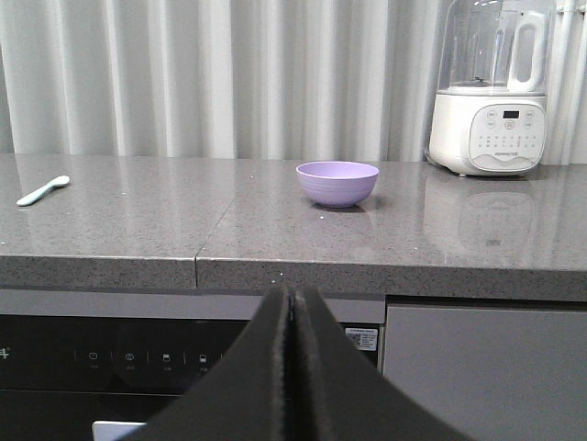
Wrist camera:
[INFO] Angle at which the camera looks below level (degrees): 19
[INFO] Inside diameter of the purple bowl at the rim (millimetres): 128
